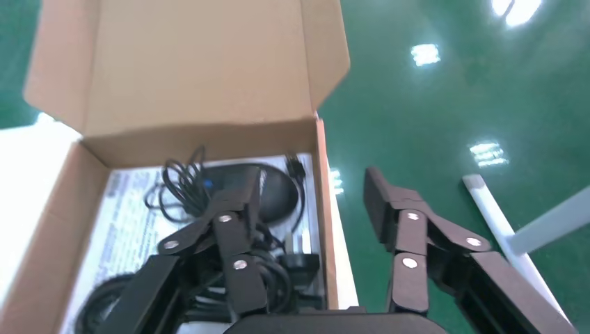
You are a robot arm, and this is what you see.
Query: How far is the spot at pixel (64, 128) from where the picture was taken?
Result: approximately 36.3 centimeters
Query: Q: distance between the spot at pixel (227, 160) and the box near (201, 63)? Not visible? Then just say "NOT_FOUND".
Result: approximately 10.2 centimeters
